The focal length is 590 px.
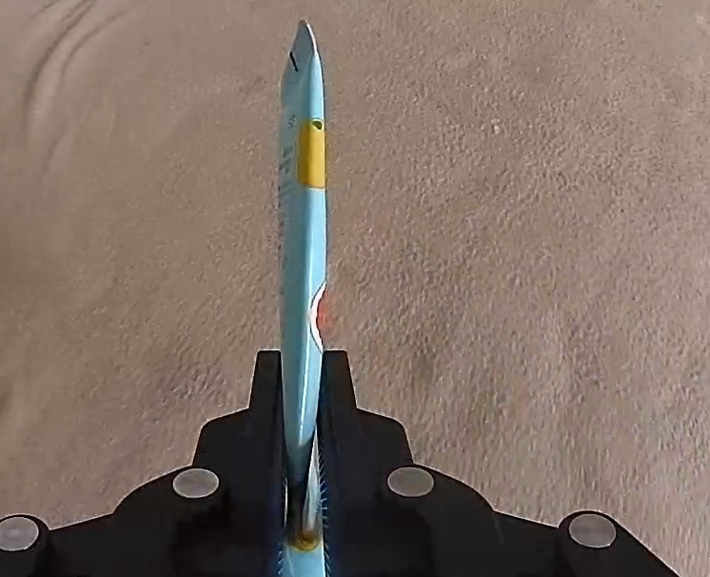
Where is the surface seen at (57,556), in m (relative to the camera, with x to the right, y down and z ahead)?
(-0.039, 0.038, 0.067)

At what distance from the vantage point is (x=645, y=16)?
26.1 cm

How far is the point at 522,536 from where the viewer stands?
7.7 centimetres

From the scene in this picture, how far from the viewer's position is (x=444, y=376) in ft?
0.625

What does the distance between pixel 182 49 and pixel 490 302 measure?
180mm

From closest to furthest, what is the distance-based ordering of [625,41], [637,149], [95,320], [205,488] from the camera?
1. [205,488]
2. [95,320]
3. [637,149]
4. [625,41]

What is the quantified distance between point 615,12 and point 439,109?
126mm

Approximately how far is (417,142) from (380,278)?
0.061m

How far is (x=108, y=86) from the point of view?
0.792 ft

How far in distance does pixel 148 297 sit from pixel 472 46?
0.178 metres

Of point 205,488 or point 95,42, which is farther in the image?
point 95,42

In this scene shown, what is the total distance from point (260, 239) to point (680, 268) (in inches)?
6.41

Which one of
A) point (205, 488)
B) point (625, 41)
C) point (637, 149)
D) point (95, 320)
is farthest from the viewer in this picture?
point (625, 41)

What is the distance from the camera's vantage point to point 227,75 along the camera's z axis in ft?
0.795

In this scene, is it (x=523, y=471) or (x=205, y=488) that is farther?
(x=523, y=471)

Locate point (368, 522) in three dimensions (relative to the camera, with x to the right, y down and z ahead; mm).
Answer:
(2, 33, 78)

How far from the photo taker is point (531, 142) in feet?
0.745

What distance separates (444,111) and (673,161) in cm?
10.5

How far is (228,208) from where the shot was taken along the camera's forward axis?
21.5 cm

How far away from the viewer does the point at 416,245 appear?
20.9cm

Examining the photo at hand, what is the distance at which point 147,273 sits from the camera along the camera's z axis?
205mm

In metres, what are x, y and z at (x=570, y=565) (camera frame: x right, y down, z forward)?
(0.028, 0.037, 0.067)

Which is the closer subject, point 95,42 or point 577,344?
point 577,344
